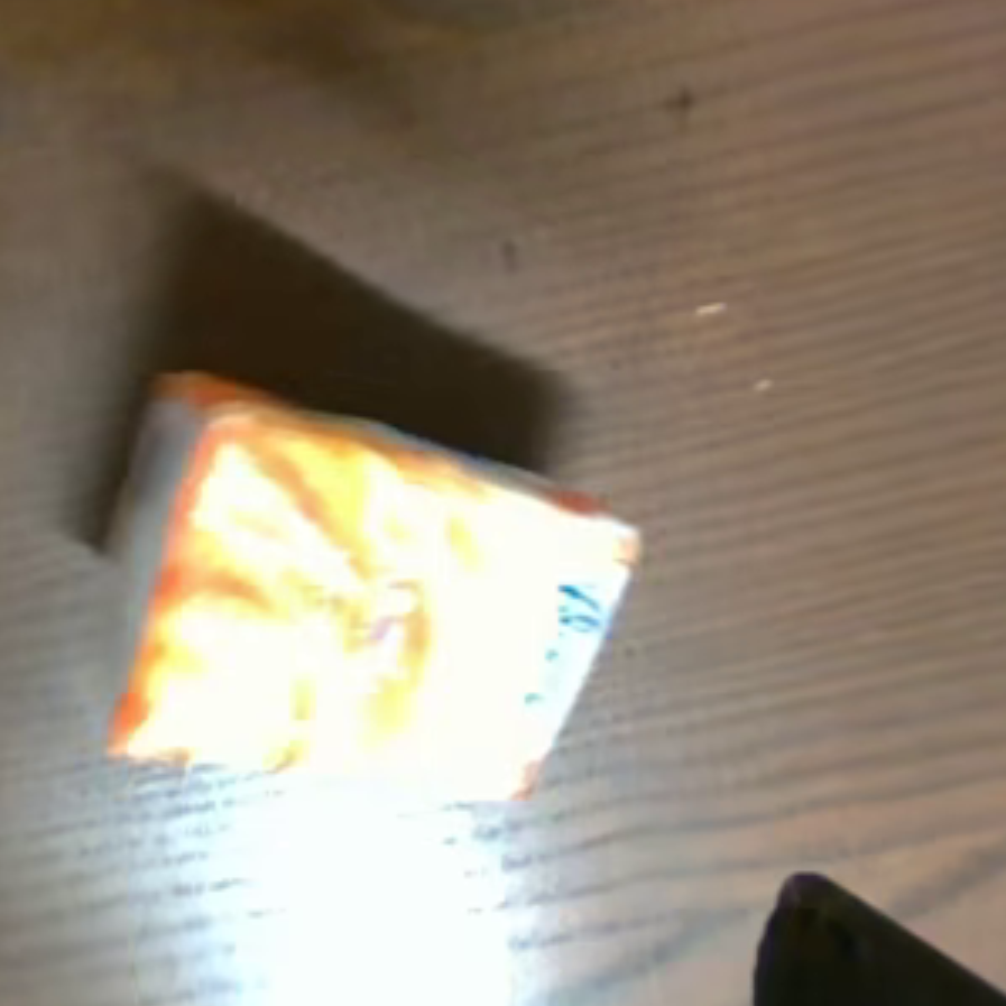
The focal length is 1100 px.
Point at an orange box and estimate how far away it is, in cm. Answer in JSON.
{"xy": [378, 583], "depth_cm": 16.6}
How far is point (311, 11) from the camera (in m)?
0.170
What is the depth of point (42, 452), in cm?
18.4
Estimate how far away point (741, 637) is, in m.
0.213
